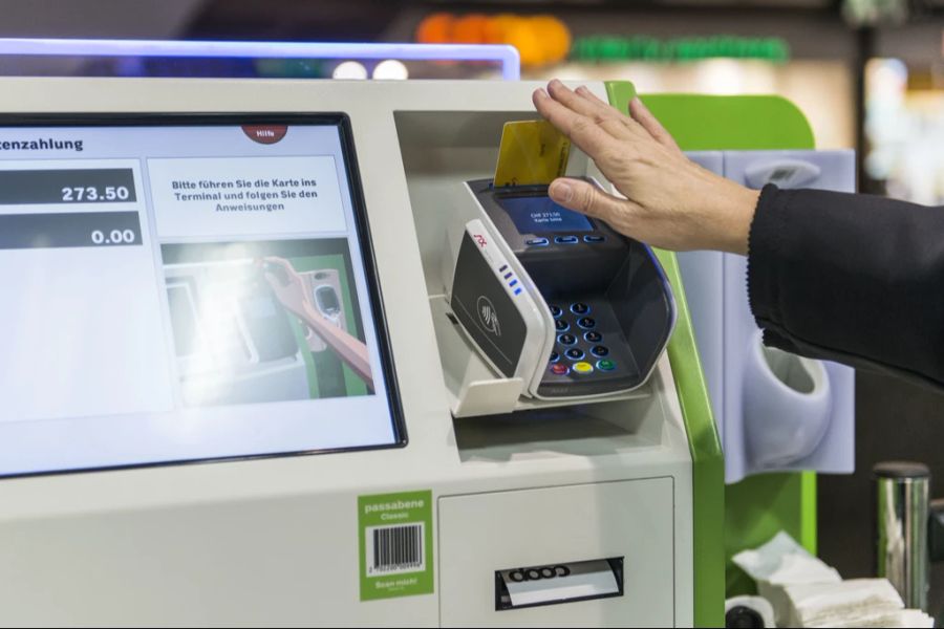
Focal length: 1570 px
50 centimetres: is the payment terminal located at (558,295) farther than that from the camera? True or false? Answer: true
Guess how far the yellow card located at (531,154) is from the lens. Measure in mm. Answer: Its depth is about 1164 millimetres.
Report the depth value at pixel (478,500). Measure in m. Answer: I'd estimate 1.058 metres.
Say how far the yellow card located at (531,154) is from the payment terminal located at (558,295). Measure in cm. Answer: ~10.9 centimetres
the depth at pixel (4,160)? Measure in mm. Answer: 1065 millimetres from the camera.
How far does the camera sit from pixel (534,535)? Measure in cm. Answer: Roughly 106.8 centimetres.
